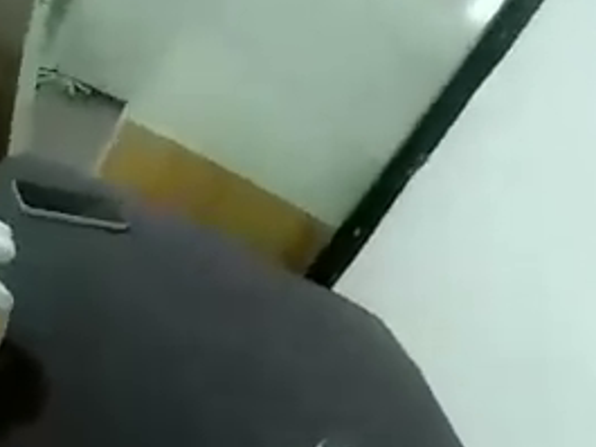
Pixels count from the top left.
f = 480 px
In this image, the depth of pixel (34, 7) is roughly 73.6cm.
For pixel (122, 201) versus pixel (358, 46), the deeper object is pixel (358, 46).
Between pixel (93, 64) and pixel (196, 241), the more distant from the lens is pixel (93, 64).
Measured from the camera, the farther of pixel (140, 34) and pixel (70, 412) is pixel (140, 34).
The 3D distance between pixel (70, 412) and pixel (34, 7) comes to 79.6cm.
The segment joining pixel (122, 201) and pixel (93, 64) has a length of 37.5cm.
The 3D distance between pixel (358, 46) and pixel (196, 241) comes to 53.2cm.
